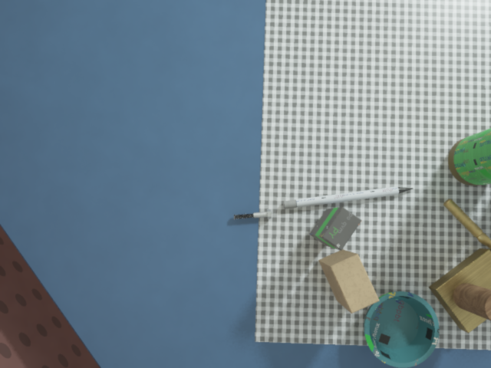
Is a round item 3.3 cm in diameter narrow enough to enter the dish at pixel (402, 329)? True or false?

True

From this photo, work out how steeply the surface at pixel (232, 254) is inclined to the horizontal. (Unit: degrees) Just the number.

0

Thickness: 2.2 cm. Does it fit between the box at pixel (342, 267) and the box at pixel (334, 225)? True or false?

False

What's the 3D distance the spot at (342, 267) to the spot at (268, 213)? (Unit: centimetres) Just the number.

10.5

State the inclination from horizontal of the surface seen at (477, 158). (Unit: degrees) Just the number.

90

